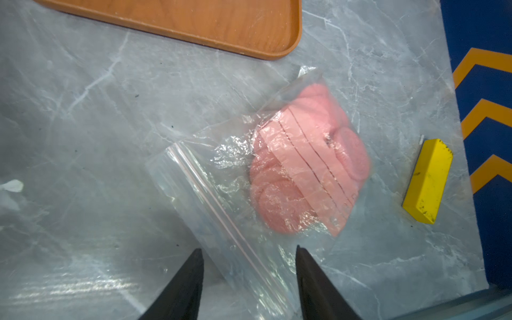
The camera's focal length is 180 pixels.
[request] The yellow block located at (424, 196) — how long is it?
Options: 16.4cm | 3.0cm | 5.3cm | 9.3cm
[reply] 9.3cm
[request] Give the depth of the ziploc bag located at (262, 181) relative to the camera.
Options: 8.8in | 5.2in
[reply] 5.2in
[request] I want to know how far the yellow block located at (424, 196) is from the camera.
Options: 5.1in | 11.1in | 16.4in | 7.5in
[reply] 7.5in
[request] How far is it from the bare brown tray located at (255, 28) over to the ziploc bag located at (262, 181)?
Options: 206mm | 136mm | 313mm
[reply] 136mm
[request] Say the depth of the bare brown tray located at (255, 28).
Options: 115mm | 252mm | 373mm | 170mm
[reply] 170mm
